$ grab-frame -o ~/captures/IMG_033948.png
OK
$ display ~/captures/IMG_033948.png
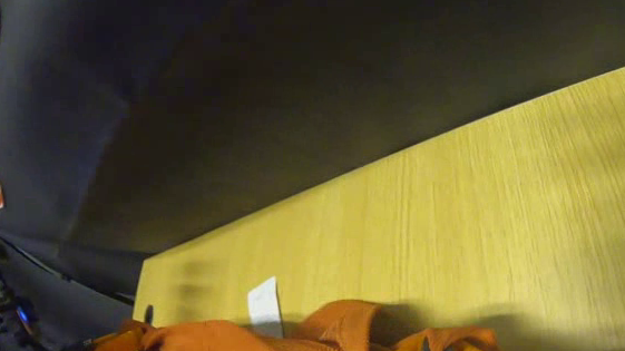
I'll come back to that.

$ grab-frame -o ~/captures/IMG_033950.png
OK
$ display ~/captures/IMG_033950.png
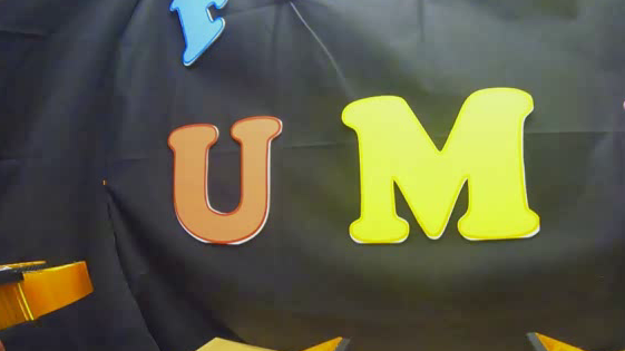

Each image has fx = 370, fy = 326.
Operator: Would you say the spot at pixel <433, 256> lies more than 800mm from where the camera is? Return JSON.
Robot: {"result": false}
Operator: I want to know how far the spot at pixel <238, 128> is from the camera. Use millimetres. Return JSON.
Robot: {"result_mm": 788}
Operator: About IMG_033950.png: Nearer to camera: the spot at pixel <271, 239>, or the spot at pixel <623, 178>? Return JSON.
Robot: {"result": "spot at pixel <623, 178>"}
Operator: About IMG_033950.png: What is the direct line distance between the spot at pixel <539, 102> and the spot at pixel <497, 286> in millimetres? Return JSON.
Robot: {"result_mm": 410}
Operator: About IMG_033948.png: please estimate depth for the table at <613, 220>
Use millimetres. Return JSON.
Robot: {"result_mm": 136}
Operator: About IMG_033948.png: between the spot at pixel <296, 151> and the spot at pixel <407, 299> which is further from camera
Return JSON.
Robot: {"result": "spot at pixel <296, 151>"}
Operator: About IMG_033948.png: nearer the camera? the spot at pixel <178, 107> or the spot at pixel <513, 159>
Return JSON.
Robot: {"result": "spot at pixel <513, 159>"}
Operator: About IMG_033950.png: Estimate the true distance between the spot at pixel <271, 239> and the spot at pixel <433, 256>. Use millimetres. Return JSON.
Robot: {"result_mm": 338}
